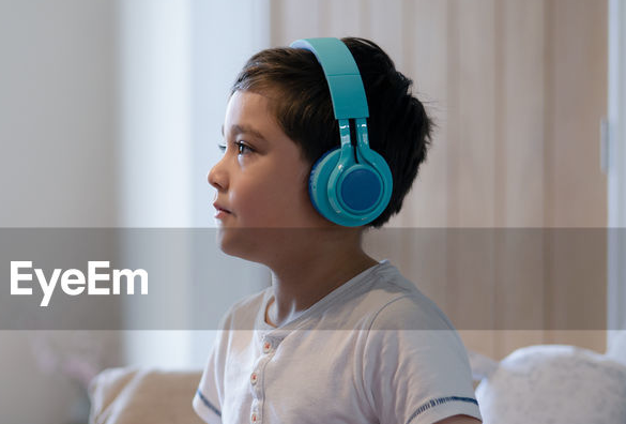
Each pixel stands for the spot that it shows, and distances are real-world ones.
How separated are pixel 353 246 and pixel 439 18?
4.91 ft

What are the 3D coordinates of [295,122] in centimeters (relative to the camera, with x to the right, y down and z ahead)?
(-2, -9, 104)

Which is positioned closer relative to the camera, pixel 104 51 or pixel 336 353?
pixel 336 353

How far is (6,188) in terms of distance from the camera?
336 centimetres

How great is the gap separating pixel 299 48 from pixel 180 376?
2.35 ft

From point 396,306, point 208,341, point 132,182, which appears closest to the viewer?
point 396,306

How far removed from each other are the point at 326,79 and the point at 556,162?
1.55 metres

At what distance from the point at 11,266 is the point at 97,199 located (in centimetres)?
40

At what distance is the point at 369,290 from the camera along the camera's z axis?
100 centimetres

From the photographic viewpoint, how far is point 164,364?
2684mm

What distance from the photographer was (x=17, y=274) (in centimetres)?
362

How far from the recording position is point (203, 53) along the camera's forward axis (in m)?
2.51

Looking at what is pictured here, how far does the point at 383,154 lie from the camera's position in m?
1.07

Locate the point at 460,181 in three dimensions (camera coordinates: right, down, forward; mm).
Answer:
(327, -66, 2468)

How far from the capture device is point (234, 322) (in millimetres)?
1140

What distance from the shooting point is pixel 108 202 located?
11.3 feet

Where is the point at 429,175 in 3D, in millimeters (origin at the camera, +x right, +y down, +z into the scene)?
(259, -81, 2470)

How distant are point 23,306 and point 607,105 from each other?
193 centimetres

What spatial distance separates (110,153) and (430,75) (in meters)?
1.37

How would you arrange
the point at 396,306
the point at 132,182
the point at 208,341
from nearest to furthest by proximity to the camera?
the point at 396,306, the point at 208,341, the point at 132,182

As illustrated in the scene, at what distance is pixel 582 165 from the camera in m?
2.49

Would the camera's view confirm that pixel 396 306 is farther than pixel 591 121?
No

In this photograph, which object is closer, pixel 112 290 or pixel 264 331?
pixel 264 331
